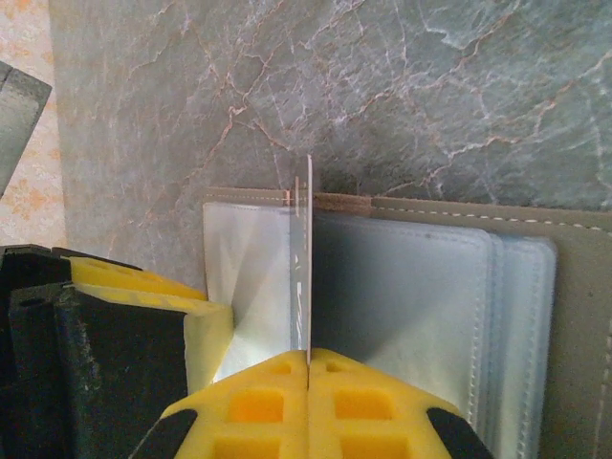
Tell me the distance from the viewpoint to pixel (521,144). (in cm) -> Approximately 8.0 cm.
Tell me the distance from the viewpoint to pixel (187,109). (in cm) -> Approximately 19.7 cm.
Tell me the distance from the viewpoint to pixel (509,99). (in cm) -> Approximately 8.1 cm.
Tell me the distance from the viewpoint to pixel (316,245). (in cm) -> Approximately 12.7 cm.
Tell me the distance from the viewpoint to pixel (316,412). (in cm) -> Approximately 6.3 cm.
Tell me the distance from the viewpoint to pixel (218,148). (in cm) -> Approximately 17.6 cm.
